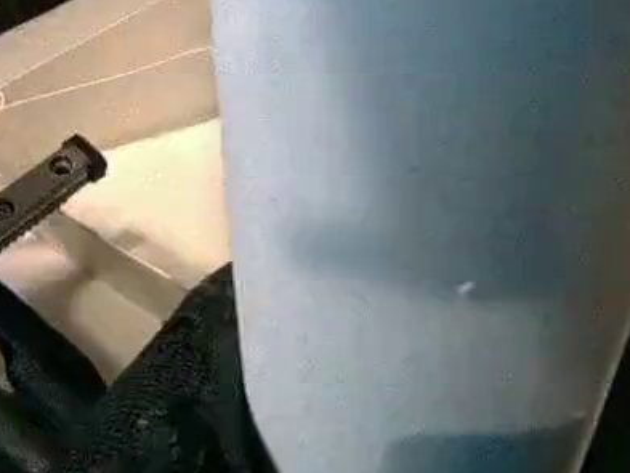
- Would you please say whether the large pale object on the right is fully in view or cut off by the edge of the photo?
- Cut off by the edge
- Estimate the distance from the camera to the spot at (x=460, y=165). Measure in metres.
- 0.047 metres
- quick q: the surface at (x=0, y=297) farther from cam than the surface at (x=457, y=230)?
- yes
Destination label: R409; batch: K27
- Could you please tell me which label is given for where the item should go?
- R409
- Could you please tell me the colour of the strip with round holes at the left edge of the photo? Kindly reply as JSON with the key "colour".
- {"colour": "black"}
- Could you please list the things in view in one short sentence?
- There is a large pale blue-grey object, a dark strip with round holes, a dark textured shape, and a beige surface with thin light lines.
